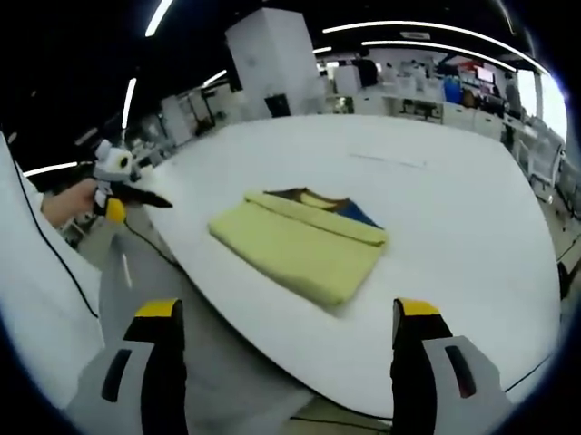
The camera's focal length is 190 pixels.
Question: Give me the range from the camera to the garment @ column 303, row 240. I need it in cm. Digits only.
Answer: 34.8

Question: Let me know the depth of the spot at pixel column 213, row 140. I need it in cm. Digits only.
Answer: 147.4

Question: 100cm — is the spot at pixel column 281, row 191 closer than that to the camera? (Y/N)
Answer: Y

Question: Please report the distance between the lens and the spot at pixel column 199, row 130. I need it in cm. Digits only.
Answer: 568.7

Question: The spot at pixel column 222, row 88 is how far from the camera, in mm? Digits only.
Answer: 4850

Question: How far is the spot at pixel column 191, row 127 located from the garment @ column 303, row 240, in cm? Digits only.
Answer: 690.8

